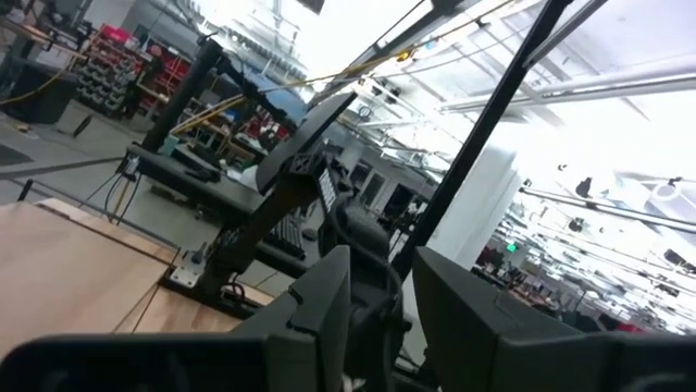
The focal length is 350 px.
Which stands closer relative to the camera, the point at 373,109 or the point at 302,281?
the point at 302,281

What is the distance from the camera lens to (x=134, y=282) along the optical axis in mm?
413

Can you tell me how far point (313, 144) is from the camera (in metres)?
1.152

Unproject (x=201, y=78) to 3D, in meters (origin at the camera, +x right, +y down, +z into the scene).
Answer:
(-0.454, -0.366, 1.065)

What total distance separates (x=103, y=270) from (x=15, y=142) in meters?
3.288

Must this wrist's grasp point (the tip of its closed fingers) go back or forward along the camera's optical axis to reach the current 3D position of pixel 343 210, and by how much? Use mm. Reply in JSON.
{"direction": "forward", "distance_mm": 296}

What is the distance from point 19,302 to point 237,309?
0.481 m

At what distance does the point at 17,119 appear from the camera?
3136mm

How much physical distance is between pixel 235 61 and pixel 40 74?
3376 mm

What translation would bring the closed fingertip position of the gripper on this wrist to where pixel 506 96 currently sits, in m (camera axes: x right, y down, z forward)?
(0.329, -0.244, 0.657)

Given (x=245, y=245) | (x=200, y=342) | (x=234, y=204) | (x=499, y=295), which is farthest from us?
(x=234, y=204)

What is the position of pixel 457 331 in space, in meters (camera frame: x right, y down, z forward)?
(0.022, 0.027, 0.072)

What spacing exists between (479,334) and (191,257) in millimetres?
847

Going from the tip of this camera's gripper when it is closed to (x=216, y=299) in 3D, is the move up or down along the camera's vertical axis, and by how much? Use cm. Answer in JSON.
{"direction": "down", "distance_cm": 19.4}

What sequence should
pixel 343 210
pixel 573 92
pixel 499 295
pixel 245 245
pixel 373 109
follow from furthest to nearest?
pixel 373 109
pixel 573 92
pixel 245 245
pixel 343 210
pixel 499 295

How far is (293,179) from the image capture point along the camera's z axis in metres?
0.589

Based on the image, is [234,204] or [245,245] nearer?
[245,245]

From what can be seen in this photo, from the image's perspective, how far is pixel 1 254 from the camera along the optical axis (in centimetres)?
33.9

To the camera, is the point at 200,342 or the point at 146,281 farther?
the point at 146,281

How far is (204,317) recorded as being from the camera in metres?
0.687

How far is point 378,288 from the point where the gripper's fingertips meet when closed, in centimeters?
27.2

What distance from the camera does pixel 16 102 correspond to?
3.130m

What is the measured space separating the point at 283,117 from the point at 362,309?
1.077 meters

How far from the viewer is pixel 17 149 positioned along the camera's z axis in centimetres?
260.5

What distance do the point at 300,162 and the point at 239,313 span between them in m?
0.390

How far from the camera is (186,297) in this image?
2.324ft

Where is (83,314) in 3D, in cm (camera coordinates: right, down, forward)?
(-25.2, 10.8, 32.8)
